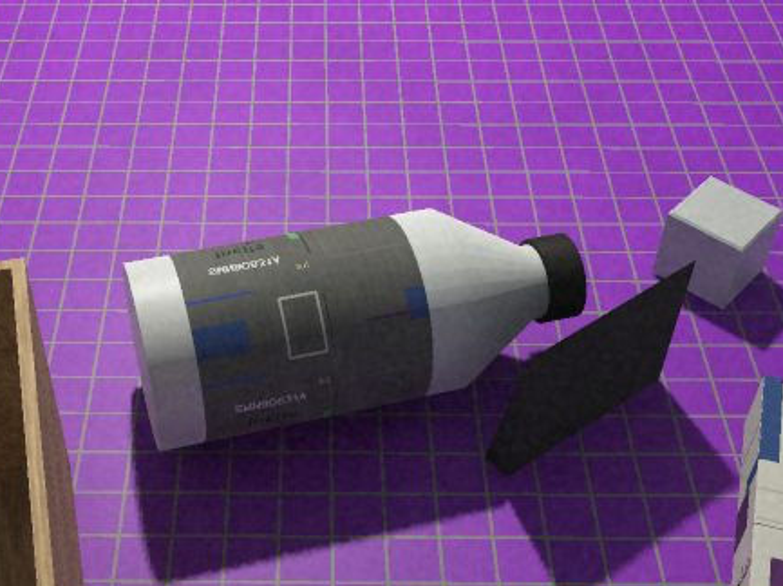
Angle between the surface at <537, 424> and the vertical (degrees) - 0 degrees
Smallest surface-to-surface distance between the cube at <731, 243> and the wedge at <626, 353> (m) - 0.045 m
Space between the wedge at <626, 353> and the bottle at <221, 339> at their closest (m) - 0.018 m
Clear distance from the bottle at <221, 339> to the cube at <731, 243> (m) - 0.051 m
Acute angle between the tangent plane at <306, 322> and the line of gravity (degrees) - 48 degrees
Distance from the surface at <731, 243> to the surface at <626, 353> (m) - 0.072 m
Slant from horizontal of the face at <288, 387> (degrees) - 79 degrees
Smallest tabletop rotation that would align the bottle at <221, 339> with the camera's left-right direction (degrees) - 18 degrees
